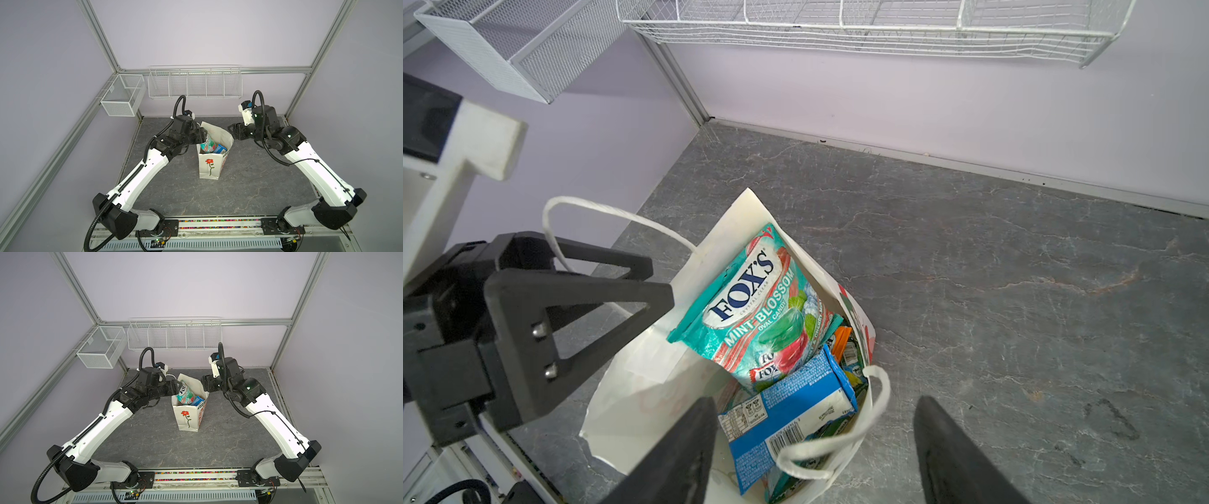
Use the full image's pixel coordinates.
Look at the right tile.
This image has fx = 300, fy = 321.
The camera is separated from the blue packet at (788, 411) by 275 millimetres.
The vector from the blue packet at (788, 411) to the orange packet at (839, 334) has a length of 84 millimetres.
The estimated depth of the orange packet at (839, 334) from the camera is 312 millimetres.
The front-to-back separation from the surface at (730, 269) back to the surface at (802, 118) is 390 millimetres.
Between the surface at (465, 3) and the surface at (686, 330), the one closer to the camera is the surface at (686, 330).
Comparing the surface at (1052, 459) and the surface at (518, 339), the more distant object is the surface at (1052, 459).
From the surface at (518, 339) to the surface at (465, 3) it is 569 millimetres.
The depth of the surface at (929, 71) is 455 millimetres.
